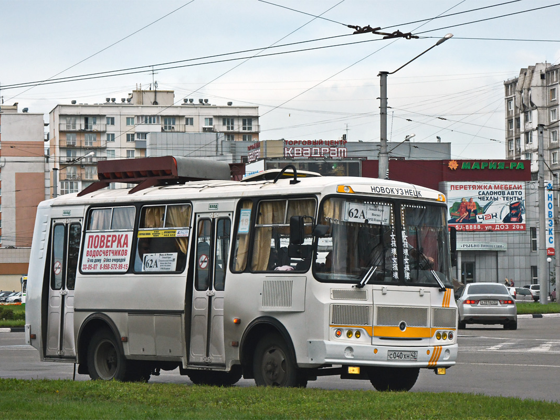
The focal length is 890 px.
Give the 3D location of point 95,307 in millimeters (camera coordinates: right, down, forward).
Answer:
(-2888, 1522, 13875)

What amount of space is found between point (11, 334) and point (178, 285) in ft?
67.8

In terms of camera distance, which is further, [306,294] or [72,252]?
[72,252]

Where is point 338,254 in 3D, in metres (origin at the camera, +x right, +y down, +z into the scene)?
(0.73, 0.56, 11.19)

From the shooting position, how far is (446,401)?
9.56 m

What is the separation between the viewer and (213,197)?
12.8 meters

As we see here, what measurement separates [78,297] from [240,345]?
3653 mm

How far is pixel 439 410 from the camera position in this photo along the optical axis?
884cm

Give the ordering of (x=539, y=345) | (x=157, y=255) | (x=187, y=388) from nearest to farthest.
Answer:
(x=187, y=388), (x=157, y=255), (x=539, y=345)

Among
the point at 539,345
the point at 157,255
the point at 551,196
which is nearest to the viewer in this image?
the point at 157,255

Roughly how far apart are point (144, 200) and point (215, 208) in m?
1.50

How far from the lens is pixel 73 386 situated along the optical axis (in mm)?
11106

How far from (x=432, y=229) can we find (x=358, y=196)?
54.1 inches

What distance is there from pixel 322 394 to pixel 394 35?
15.2 metres

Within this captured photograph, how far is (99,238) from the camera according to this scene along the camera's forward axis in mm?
14250

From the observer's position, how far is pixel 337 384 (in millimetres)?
13764

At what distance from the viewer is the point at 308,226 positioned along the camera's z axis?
11358 millimetres

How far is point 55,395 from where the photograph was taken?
34.6ft

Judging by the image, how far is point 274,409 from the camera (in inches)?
350

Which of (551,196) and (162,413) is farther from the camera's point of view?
(551,196)

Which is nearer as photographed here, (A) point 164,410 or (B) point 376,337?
(A) point 164,410

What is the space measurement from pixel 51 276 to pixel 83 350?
147 centimetres

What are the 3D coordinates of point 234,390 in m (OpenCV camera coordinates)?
(-0.53, 2.12, 10.45)
